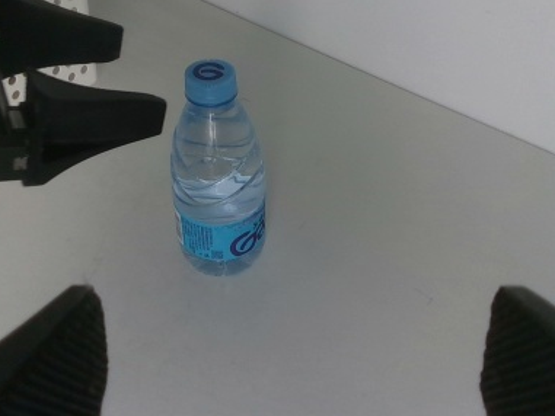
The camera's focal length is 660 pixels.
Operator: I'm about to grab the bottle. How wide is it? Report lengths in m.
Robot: 0.063 m
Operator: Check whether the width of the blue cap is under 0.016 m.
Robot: no
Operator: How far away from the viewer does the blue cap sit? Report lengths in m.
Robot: 0.407 m
